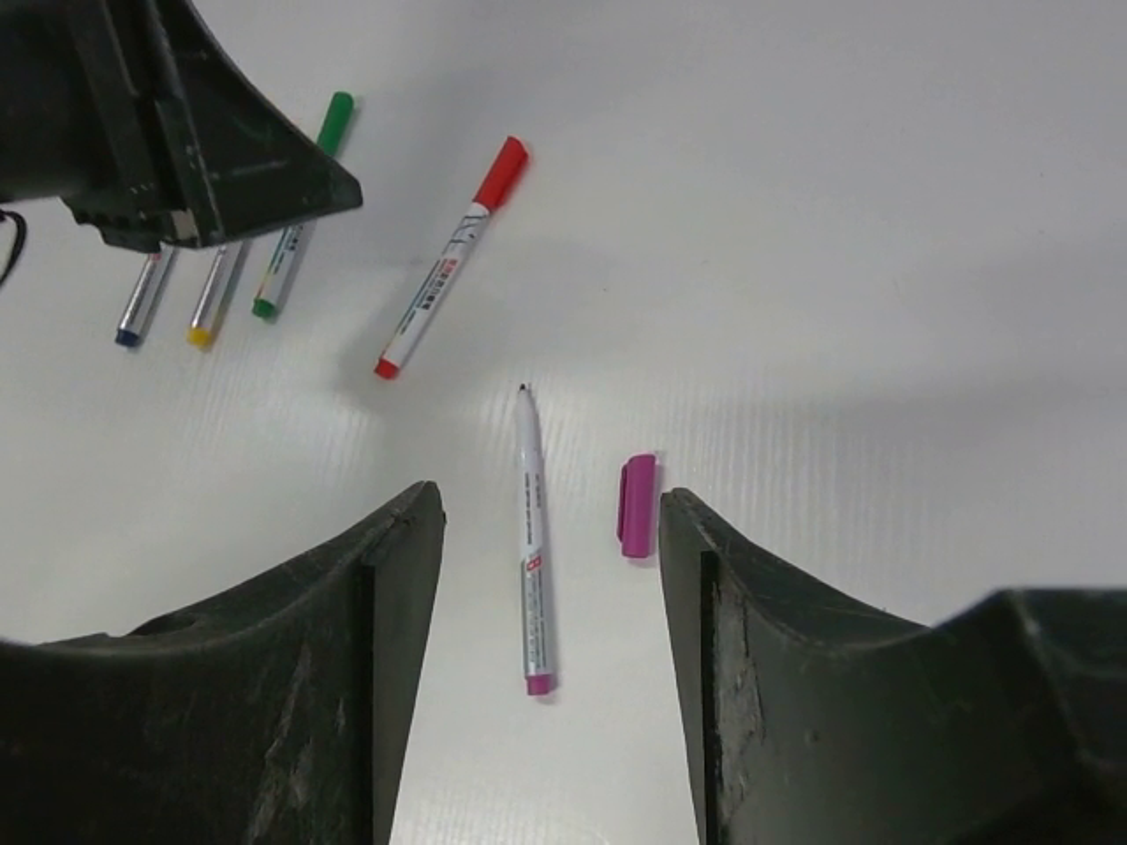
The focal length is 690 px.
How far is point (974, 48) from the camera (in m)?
0.324
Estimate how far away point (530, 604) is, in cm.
28.1
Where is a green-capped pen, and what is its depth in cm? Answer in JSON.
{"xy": [268, 300], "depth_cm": 36.2}
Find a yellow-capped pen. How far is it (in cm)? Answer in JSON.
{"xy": [208, 308], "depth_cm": 37.1}
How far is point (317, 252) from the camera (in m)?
0.372
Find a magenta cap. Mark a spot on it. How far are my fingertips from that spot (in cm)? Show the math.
Where the fingertips would meet: pixel (562, 495), depth ≈ 14.9 cm
Magenta cap: pixel (640, 474), depth ≈ 28.5 cm
Forward = object depth - fingertip depth = 28.5 - 14.9 = 13.6 cm
Right of the fingertips ≈ 2.9 cm
Down from the fingertips ≈ 0.7 cm
Straight-line distance = √(forward² + right² + down²) = √(13.6² + 2.9² + 0.7²) = 13.9 cm
